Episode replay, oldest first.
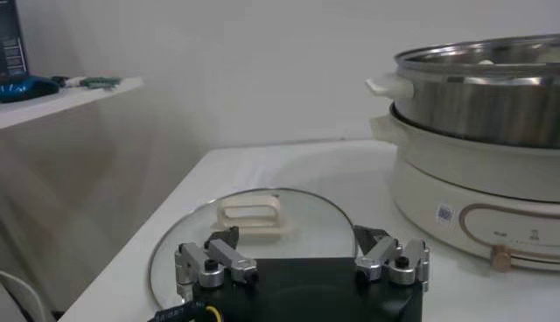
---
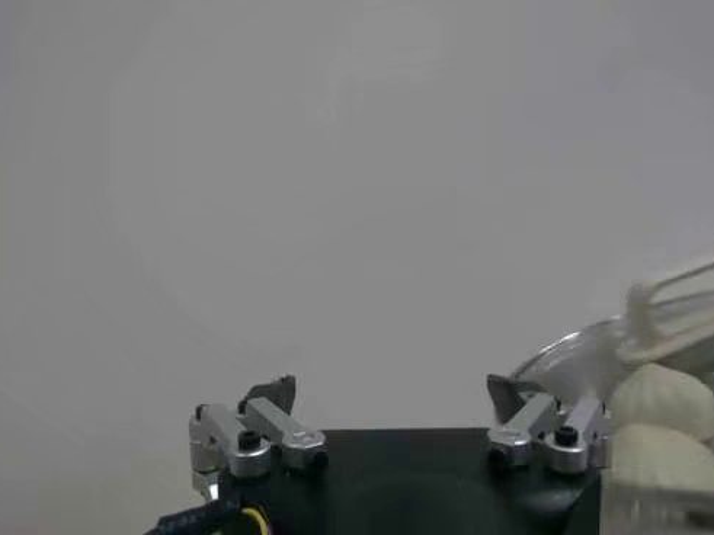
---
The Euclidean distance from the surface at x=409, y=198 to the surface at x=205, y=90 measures 10.8 in.
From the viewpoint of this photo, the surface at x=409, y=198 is 22.9 in away.
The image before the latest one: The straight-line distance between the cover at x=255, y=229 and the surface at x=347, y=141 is 16.4 in.
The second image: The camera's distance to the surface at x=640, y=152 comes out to 23.5 in.
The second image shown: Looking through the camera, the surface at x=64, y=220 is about 22.3 in away.
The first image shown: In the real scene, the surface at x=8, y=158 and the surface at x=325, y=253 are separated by 40.5 in, point to point.
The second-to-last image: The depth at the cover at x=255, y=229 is 15.2 in.
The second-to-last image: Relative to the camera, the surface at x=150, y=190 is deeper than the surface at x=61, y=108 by 17.2 in.
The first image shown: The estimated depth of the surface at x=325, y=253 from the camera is 14.6 in.
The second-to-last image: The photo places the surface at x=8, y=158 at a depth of 34.1 in.
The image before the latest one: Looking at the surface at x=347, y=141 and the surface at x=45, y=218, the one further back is the surface at x=45, y=218.
